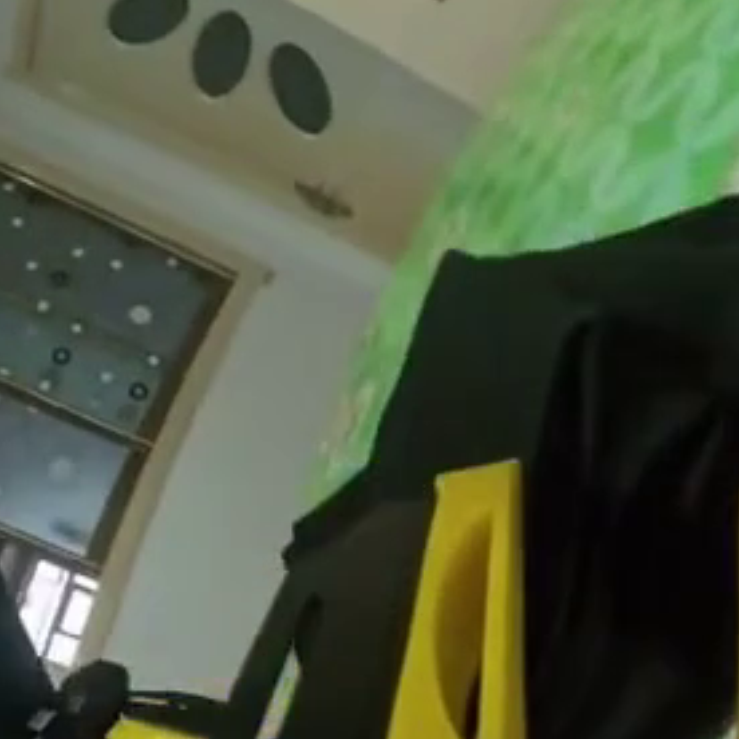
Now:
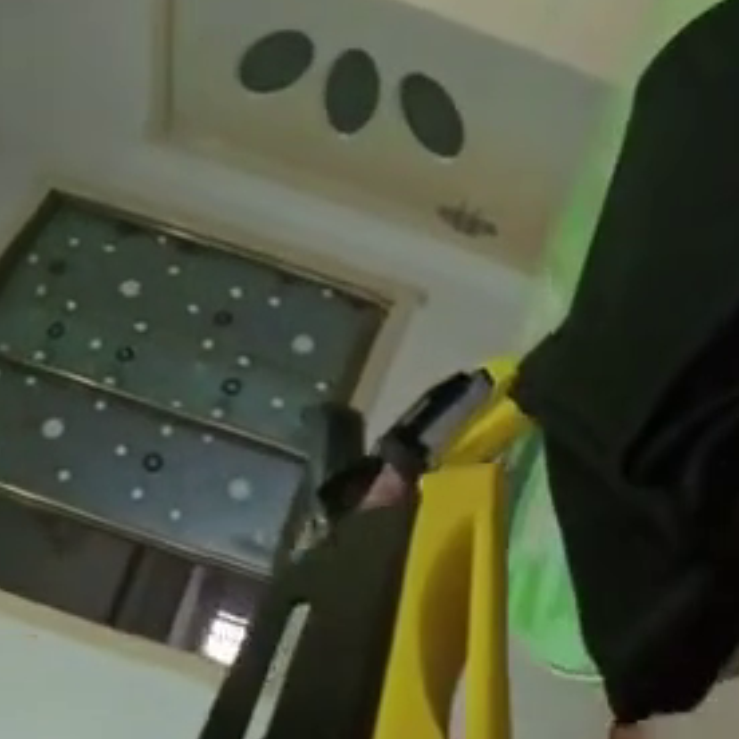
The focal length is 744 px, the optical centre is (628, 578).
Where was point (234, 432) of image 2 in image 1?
[58, 406]
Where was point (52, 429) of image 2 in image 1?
out of view
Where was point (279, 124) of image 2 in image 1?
[144, 77]
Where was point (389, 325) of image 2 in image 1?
[231, 300]
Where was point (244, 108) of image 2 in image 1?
[110, 56]
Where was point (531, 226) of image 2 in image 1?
[393, 216]
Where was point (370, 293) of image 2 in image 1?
[216, 265]
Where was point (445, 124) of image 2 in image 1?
[313, 100]
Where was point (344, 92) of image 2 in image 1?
[213, 53]
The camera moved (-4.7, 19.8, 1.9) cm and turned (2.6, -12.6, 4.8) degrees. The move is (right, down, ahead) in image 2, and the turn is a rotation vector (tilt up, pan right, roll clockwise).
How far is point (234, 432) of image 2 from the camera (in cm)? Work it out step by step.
Same point in image 1: (58, 406)
Lens distortion: too large to triangulate
Estimated depth ≈ 257.7 cm
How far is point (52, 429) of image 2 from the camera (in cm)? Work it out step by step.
Same point in image 1: out of view, so can't triangulate
Estimated depth ≈ 226.6 cm
